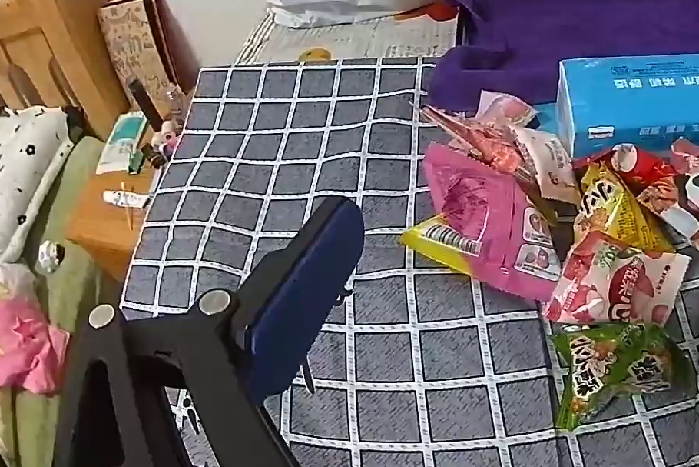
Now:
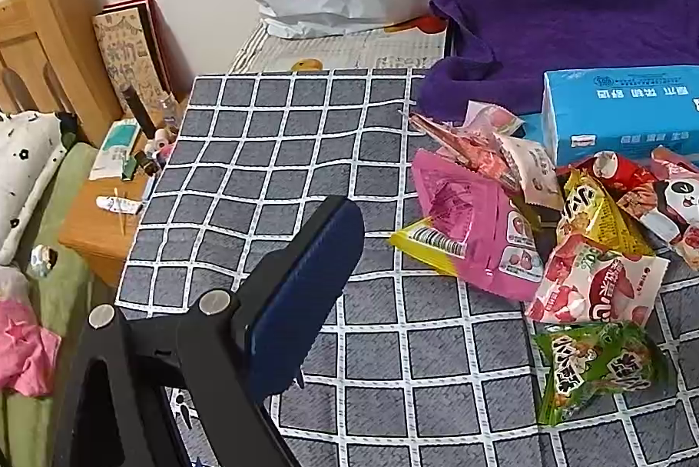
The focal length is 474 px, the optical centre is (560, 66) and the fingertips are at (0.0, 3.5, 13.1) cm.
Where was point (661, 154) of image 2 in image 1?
[681, 146]
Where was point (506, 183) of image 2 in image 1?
[521, 177]
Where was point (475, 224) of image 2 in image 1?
[490, 222]
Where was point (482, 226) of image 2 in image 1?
[497, 223]
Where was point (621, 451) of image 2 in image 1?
[640, 455]
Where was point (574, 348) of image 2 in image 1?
[593, 350]
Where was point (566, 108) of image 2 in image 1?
[583, 99]
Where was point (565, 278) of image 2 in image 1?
[583, 277]
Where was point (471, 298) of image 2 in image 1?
[485, 297]
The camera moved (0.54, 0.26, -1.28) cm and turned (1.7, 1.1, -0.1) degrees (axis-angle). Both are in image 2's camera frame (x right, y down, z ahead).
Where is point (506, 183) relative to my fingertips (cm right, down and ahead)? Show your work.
Same point in image 1: (521, 177)
Lens distortion: small
With the camera's turn undone = (521, 177) rotated by (-1.7, -1.1, 0.1) degrees = (511, 192)
Parallax in y = 192 - 183 = 9 px, too small to triangulate
Depth by eye ≈ 34.7 cm
Right of the camera ≈ -4.1 cm
Down from the camera ≈ 8.8 cm
Offset = (right, down, depth) - fingertips = (-4.1, 8.8, 34.7) - (0.0, 3.5, 13.1) = (-4.1, 5.3, 21.6) cm
Between the fingers? no
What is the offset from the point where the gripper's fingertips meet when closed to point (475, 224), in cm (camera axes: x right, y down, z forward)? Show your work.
Same point in image 1: (490, 222)
Lens distortion: too large to triangulate
Depth by eye ≈ 27.3 cm
Right of the camera ≈ -5.2 cm
Down from the camera ≈ 9.6 cm
Offset = (right, down, depth) - fingertips = (-5.2, 9.6, 27.3) - (0.0, 3.5, 13.1) = (-5.2, 6.1, 14.2) cm
Between the fingers? no
